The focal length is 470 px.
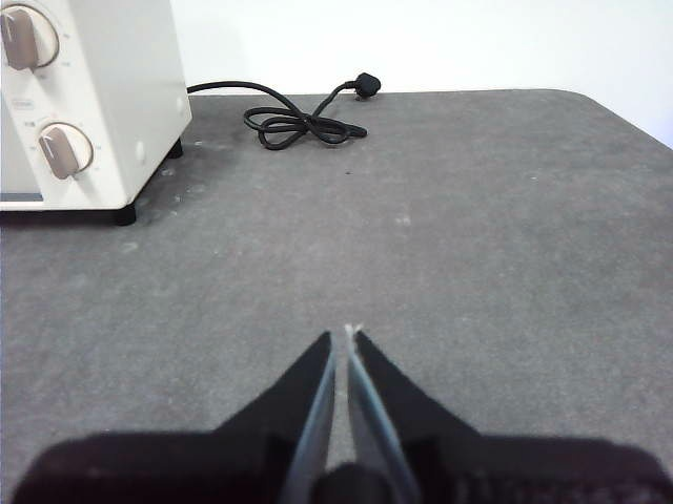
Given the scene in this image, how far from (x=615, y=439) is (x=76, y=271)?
358mm

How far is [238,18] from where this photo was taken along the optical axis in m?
0.657

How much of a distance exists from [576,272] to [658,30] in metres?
0.556

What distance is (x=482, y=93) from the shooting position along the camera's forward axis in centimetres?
72.7

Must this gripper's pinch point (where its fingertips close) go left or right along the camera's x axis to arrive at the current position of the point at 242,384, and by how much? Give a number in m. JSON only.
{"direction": "left", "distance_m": 0.057}

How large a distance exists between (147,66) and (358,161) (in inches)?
8.79

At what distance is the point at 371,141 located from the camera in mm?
569

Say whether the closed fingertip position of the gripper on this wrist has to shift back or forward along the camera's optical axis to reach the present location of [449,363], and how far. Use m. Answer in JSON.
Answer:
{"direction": "forward", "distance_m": 0.144}

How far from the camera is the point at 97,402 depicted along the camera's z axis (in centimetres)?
25.5

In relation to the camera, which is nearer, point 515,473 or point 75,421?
point 515,473

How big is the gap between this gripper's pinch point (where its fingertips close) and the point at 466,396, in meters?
0.151

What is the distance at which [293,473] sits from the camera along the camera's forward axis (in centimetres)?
7.1

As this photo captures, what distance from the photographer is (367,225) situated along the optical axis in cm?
40.6

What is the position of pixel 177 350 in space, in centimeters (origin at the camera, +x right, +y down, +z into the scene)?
(-10.1, 6.0, 28.6)

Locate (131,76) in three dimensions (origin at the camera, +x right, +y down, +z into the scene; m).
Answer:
(-0.168, -0.138, 0.376)

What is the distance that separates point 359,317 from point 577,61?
24.56 inches

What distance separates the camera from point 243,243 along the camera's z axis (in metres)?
0.382

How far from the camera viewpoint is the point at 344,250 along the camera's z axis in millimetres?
373

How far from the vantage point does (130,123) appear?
0.374m

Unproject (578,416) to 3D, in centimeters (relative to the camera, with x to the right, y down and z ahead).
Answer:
(12.2, 8.7, 24.9)

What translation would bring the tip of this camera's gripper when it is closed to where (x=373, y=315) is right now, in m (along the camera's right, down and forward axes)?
(0.019, 0.017, 0.178)

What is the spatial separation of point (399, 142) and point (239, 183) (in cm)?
20.4

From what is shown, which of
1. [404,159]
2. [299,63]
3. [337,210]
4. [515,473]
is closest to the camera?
[515,473]

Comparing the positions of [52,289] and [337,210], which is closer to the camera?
[52,289]

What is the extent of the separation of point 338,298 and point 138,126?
0.722ft

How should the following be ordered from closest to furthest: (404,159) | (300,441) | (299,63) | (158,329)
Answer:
(300,441) < (158,329) < (404,159) < (299,63)

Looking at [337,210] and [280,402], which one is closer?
[280,402]
